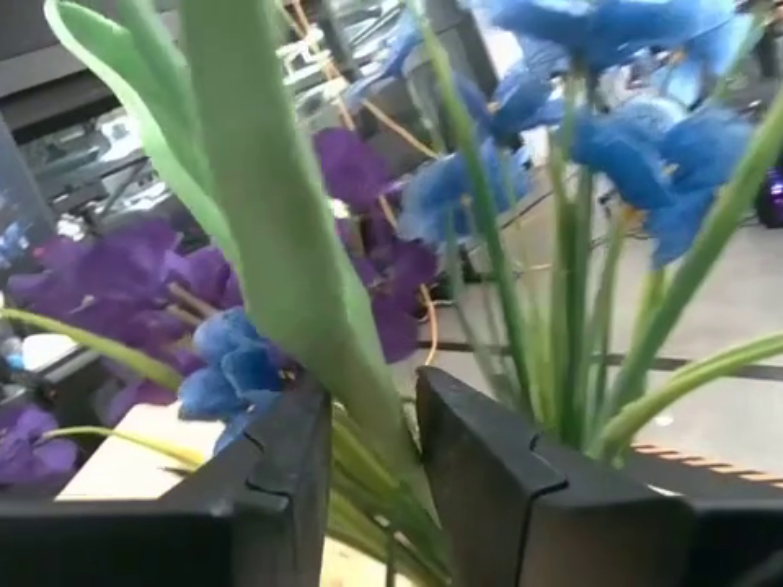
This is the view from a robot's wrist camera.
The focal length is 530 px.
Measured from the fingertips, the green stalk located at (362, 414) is 1.6 cm away.
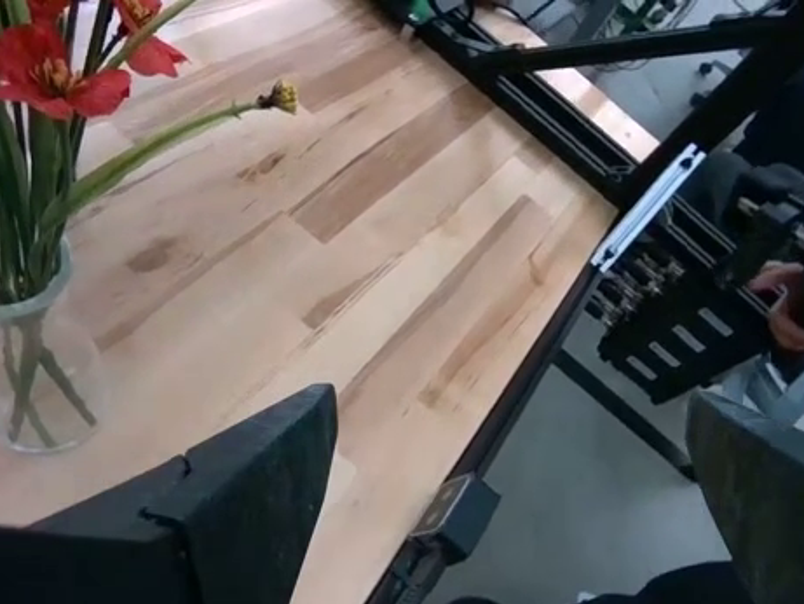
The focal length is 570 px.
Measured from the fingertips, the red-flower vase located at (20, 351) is 23.9 cm away.
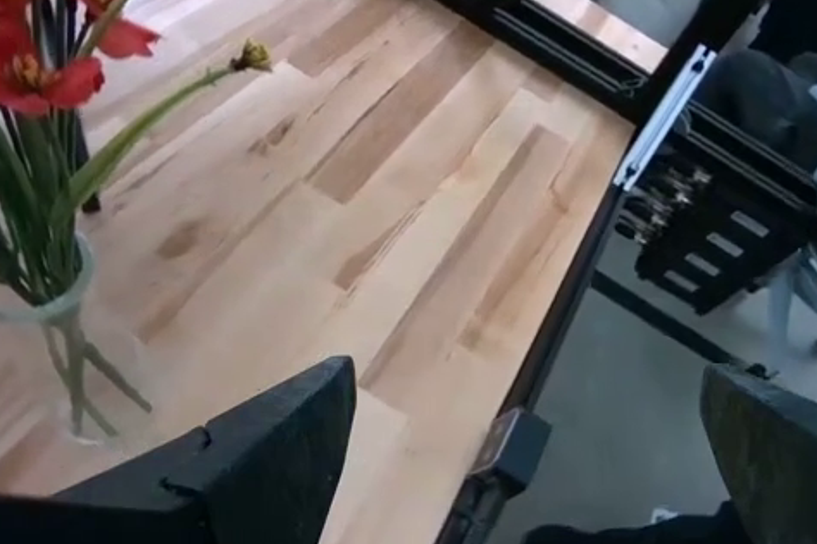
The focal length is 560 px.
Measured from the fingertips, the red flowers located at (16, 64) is 15.5 cm away.
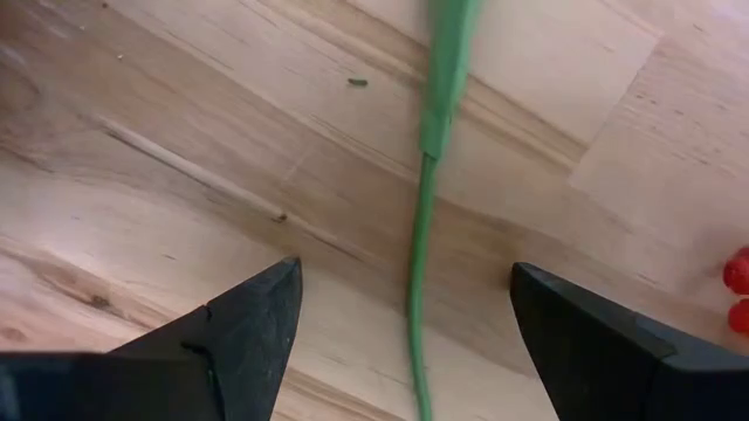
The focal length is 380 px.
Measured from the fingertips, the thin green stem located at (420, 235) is 1.3 cm away.
